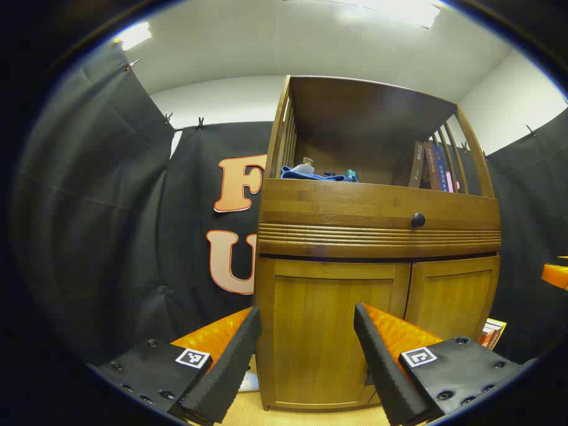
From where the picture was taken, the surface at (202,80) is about 62 inches away.
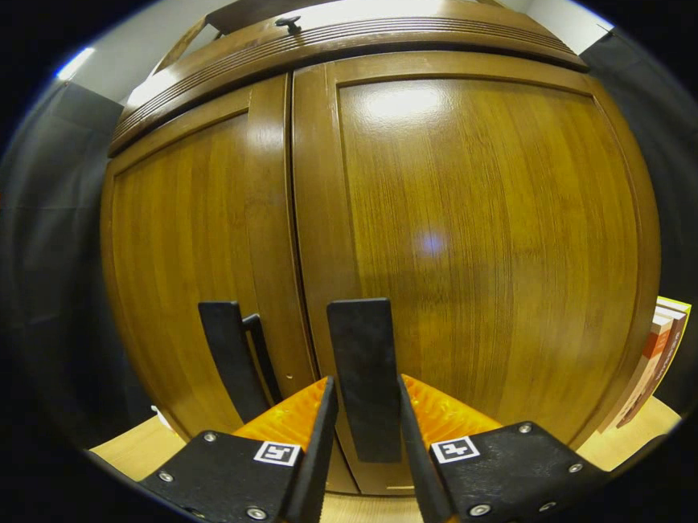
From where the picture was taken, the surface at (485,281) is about 6 inches away.
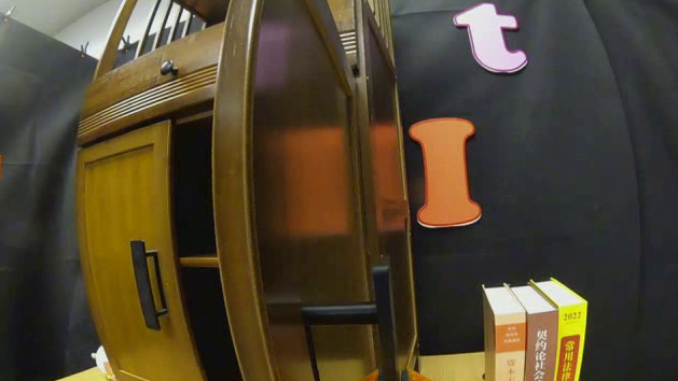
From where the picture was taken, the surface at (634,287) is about 26 inches away.
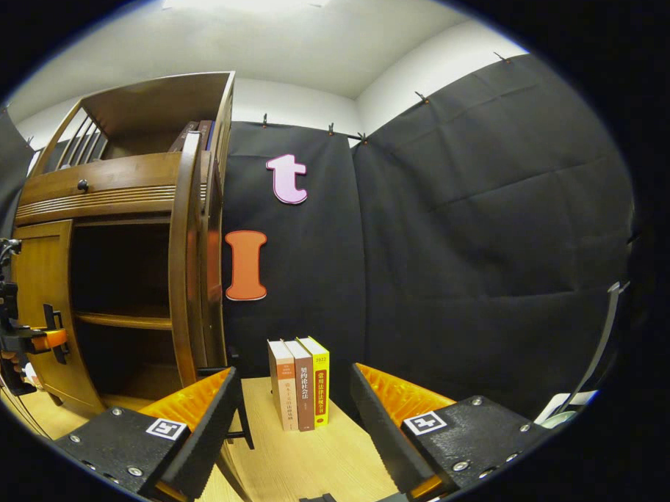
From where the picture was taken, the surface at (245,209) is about 36 inches away.
